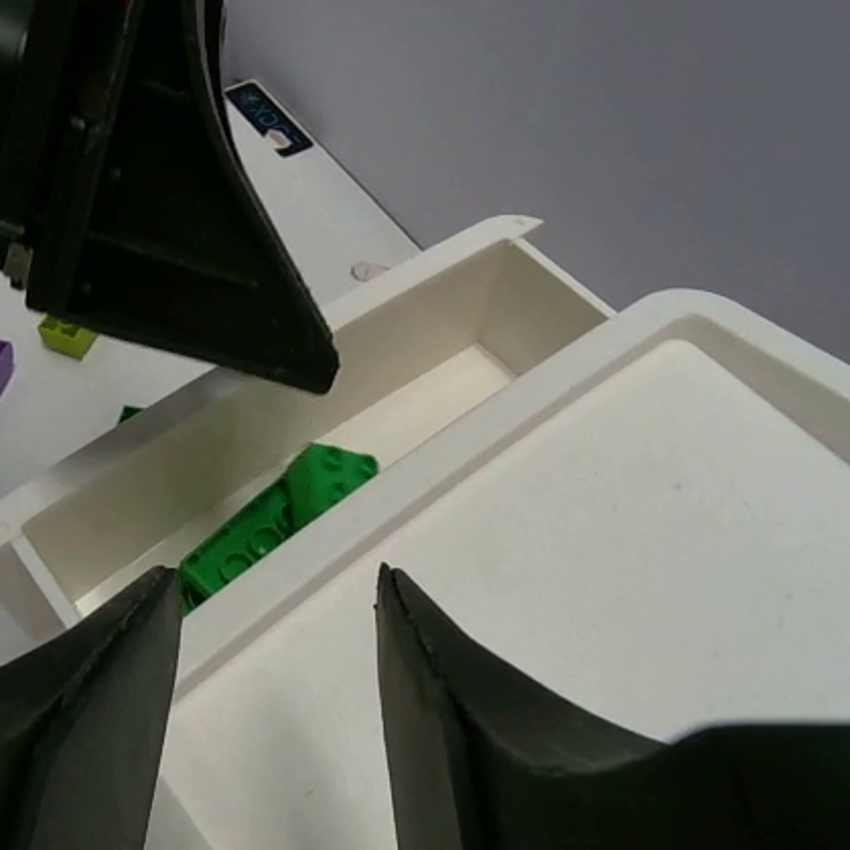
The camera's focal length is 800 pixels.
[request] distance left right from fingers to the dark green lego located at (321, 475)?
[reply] 0.4 inches to the right.
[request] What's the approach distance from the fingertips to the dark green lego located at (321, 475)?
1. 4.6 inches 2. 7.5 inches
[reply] 1
